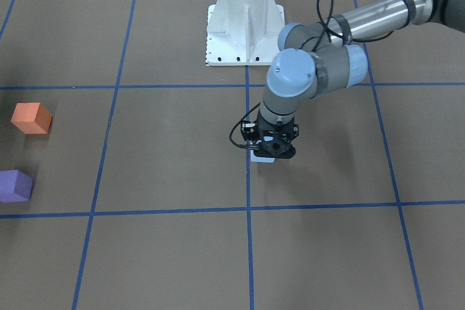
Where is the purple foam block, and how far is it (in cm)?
(9, 186), 76.5 cm
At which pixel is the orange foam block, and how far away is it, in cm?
(29, 118), 84.4 cm
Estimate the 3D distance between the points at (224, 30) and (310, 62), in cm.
61.7
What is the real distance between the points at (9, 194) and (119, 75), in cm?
44.5
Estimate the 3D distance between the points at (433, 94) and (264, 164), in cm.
59.8
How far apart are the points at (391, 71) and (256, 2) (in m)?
0.490
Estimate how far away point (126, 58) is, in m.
1.014
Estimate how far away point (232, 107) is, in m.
0.964
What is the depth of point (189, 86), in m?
0.984
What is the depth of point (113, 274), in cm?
75.3
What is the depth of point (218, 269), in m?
0.773
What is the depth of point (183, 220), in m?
0.813
